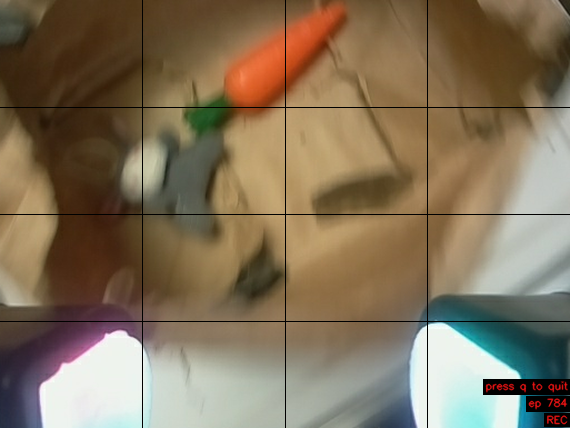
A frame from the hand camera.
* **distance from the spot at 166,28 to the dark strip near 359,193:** 16.3 centimeters
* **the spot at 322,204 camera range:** 23.0 centimeters
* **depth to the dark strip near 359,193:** 23.4 centimeters
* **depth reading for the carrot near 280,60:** 22.3 centimeters
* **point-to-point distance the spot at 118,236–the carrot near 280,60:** 15.0 centimeters
